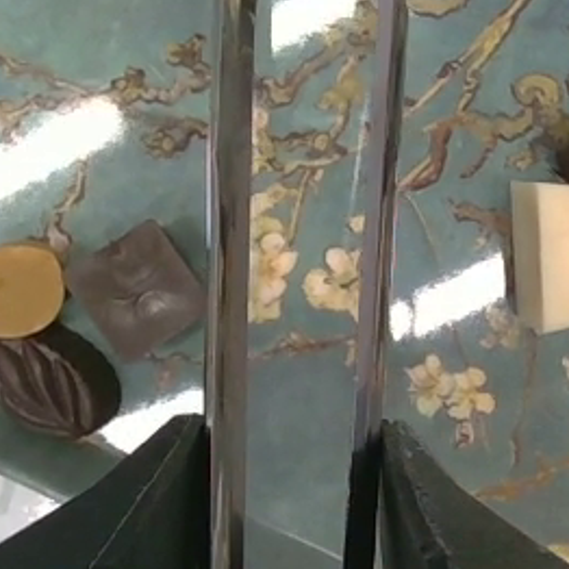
Which side of the cream bar at (552, 255) would I tap, left or right as seen in the image, to move it closer to the dark square chocolate at (133, 289)?
right
If a detector's box for the cream bar at (552, 255) landed squarely on the dark square chocolate at (133, 289), is the box displaced to the right or left of where it belongs?
left
